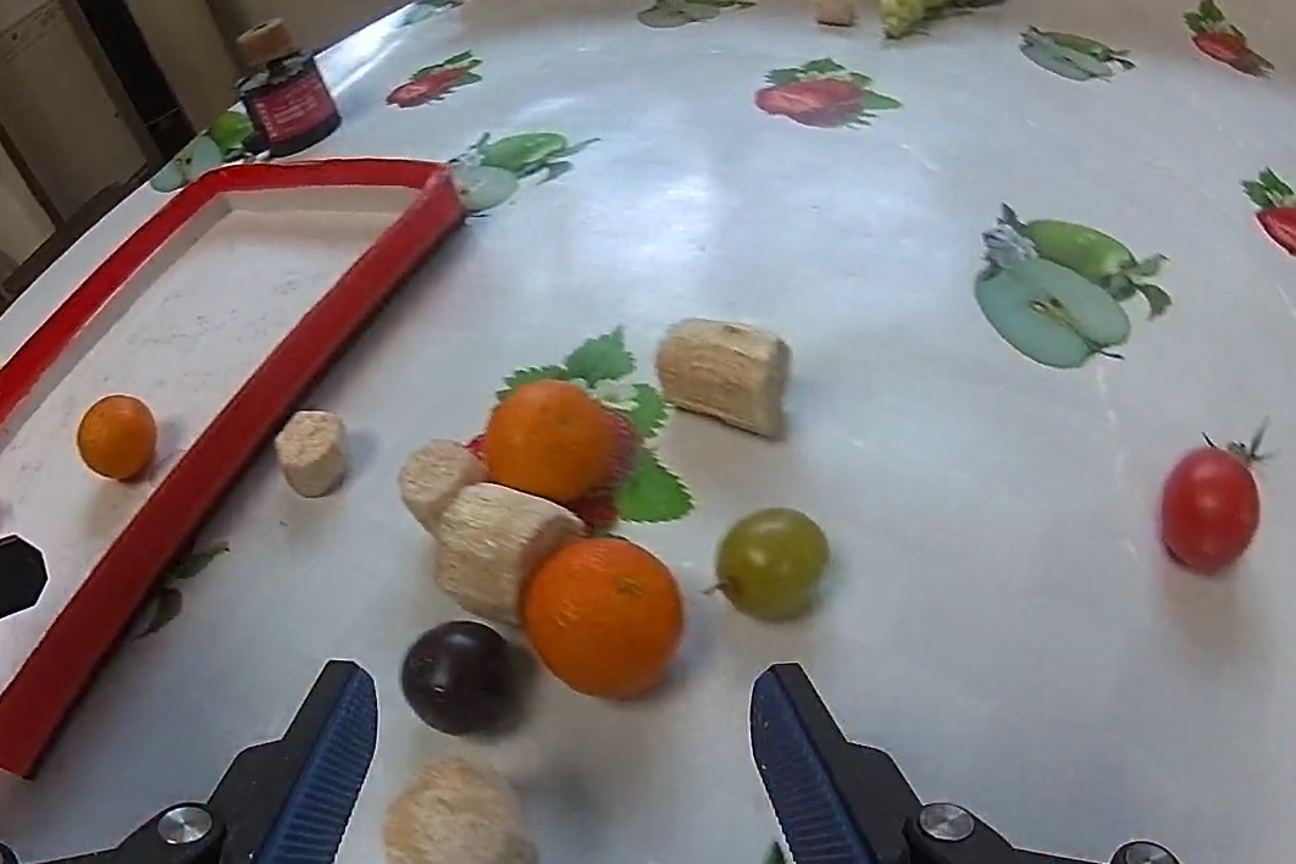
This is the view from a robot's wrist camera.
### After turning the image 90 degrees counterclockwise, is the red-labelled jar below or above the small red tomato at 1194,514?
below

### If the camera were centred on the red-labelled jar and should pan to centre the green tomato at 773,558, which pan direction would be an error, right or left?
left

### If this were one lens of a stereo pair, which would show the smaller disparity between left and right images: the small red tomato at 1194,514 or the red-labelled jar?
the red-labelled jar

### Sorting objects by depth in ascending order, with depth measured from the camera, which comes last, the small red tomato at 1194,514 or the red-labelled jar?
the red-labelled jar

